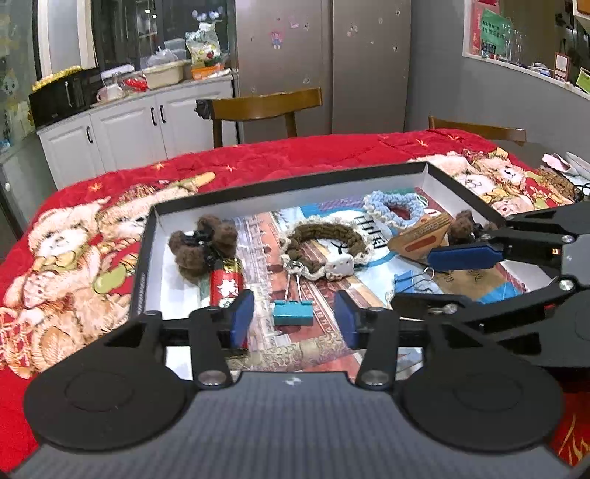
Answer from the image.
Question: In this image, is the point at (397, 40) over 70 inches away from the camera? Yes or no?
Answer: No

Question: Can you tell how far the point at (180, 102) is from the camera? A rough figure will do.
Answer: About 53 inches.

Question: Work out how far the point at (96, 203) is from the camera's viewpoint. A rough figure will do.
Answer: It's about 13 inches away.

